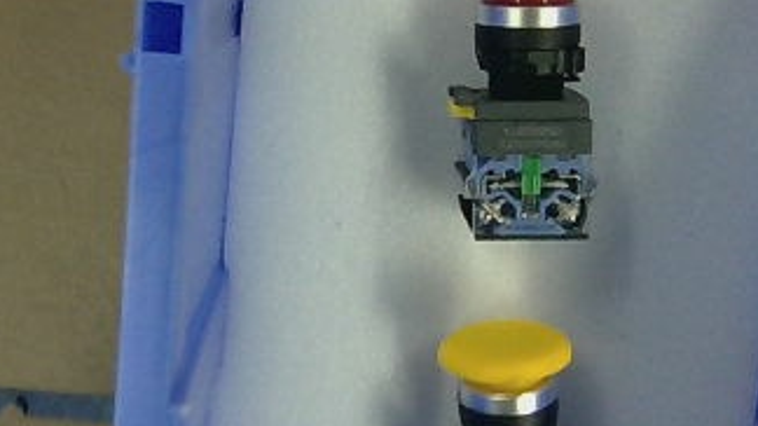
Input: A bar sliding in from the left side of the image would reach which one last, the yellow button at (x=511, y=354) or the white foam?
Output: the yellow button
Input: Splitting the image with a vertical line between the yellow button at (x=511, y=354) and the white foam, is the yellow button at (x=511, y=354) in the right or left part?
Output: right
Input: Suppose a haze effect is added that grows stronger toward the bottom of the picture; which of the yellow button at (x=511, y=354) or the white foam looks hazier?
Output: the yellow button
